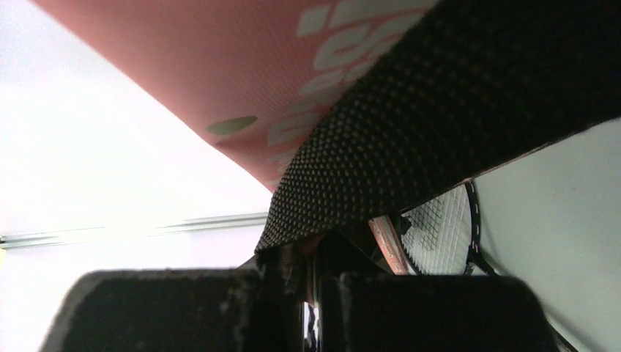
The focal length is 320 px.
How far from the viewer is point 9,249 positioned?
86.6 centimetres

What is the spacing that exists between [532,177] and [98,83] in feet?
1.83

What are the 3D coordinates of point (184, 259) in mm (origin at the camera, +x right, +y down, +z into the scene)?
(-376, 243, 913)

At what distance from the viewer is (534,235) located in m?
0.25

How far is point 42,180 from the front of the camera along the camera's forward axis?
662mm

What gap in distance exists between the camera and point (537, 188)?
241 millimetres

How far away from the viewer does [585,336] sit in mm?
213

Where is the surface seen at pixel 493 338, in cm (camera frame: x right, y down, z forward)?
(1.7, 1.5, 3.0)

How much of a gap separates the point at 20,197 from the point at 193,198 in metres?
0.37

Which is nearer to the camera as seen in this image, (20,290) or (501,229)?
(501,229)

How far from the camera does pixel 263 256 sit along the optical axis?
0.09 metres

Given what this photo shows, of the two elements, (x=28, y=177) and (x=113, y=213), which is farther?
(x=113, y=213)

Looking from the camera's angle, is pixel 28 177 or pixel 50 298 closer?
pixel 28 177

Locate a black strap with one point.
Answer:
(440,110)

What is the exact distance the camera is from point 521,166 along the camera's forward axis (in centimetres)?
25.4

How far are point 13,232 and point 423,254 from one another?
106.3cm

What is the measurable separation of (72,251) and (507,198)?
106.7 centimetres

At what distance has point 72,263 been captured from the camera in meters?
0.87
